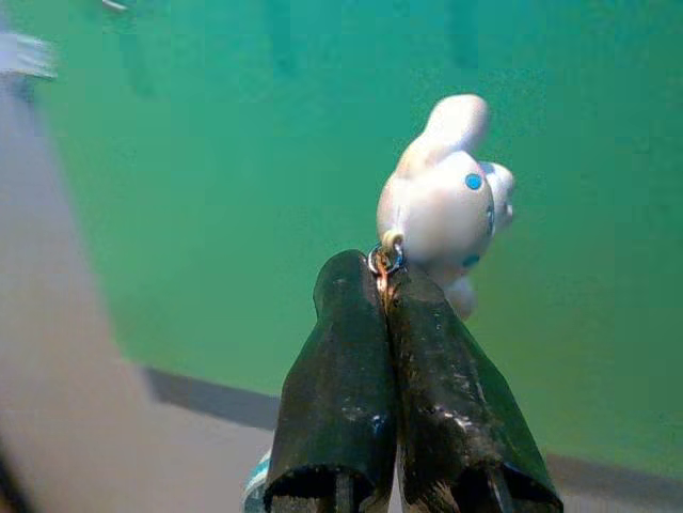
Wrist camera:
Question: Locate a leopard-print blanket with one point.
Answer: I don't see a leopard-print blanket.

Question: What's the distance between the spot at pixel (628, 28) and the white plush charm at (446, 210) (centimeters)? Answer in a sentence.
Answer: The distance is about 15.5 cm.

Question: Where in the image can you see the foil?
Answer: The camera can't see the foil from here.

